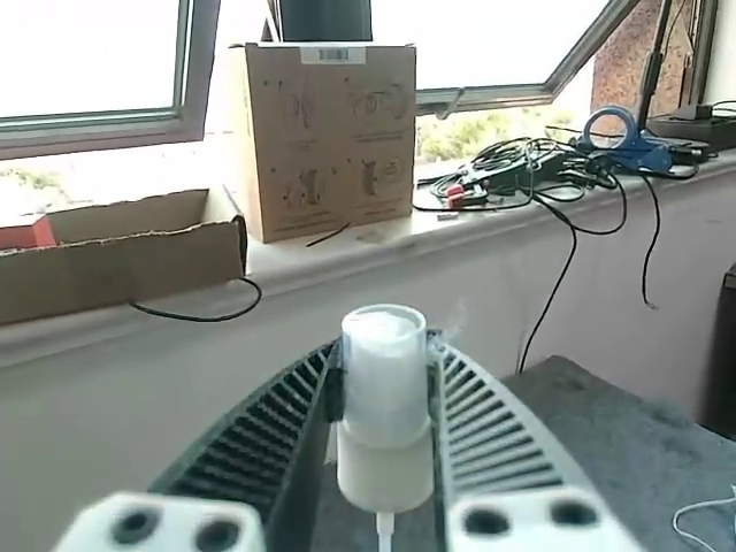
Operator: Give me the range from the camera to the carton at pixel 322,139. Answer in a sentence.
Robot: I'd estimate 0.514 meters.
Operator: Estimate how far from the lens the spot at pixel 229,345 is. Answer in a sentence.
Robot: Its depth is about 0.488 meters.
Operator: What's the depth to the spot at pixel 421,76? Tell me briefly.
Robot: Looks like 1.043 meters.
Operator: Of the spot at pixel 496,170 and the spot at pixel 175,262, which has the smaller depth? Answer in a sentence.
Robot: The nearer one is the spot at pixel 175,262.
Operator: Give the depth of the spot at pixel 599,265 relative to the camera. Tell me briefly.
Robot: Roughly 0.776 meters.
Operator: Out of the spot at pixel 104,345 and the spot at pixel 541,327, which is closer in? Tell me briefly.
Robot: The spot at pixel 104,345, by the look of it.
